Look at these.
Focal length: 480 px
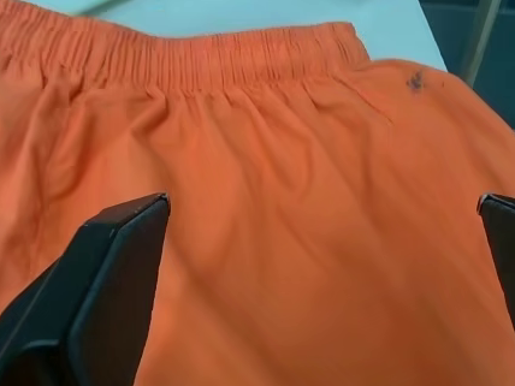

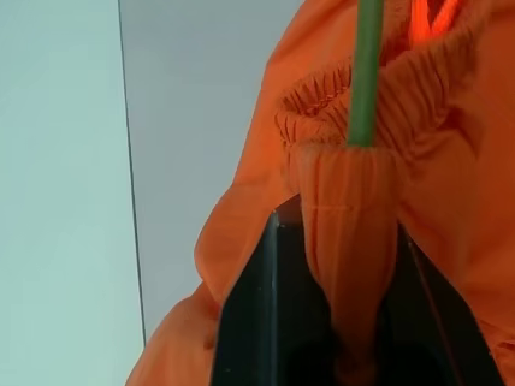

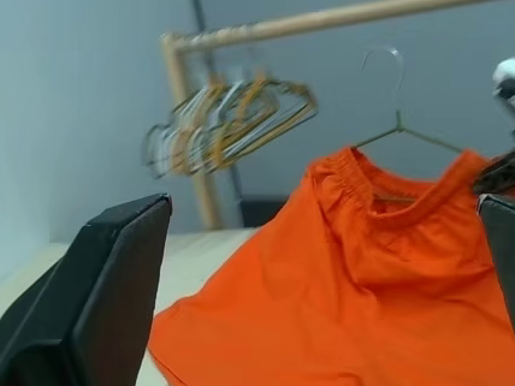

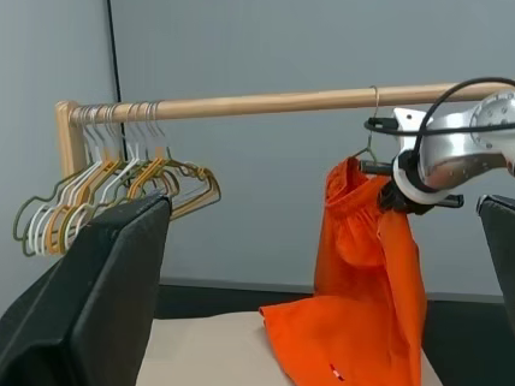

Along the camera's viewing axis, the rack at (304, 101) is 66 cm out.
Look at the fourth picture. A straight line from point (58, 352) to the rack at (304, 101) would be 62 cm long.
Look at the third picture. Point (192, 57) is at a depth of 72 cm.
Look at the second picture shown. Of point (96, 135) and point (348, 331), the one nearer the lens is point (348, 331).
